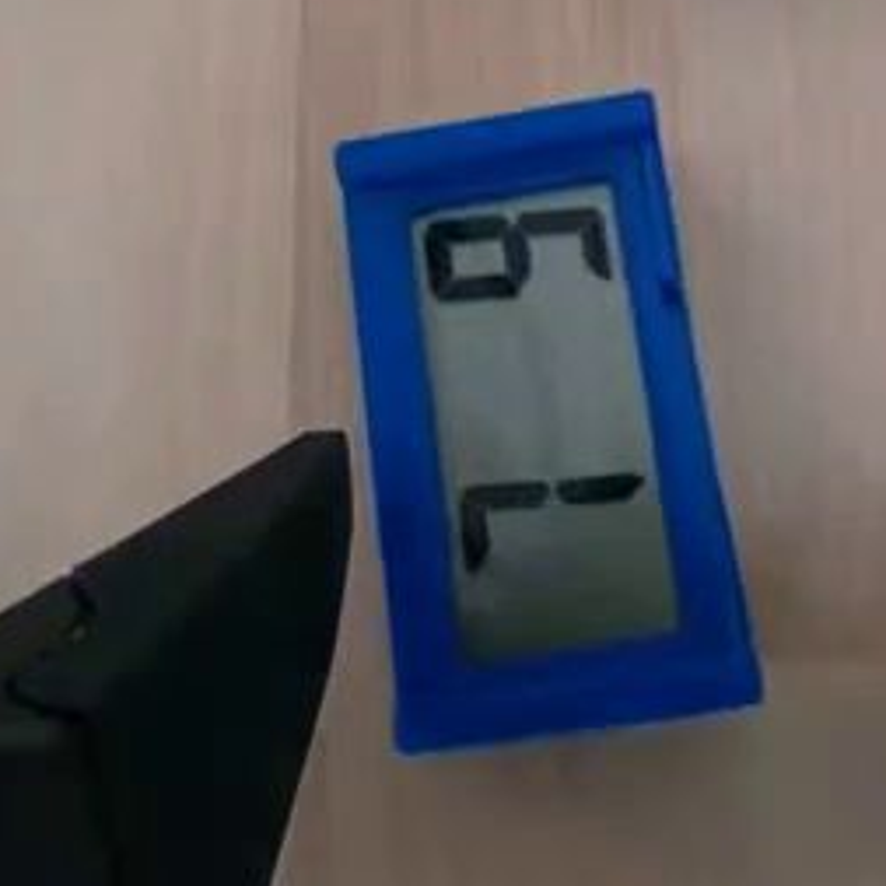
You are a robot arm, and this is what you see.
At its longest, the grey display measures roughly 5 centimetres.
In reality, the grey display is 2 centimetres wide.
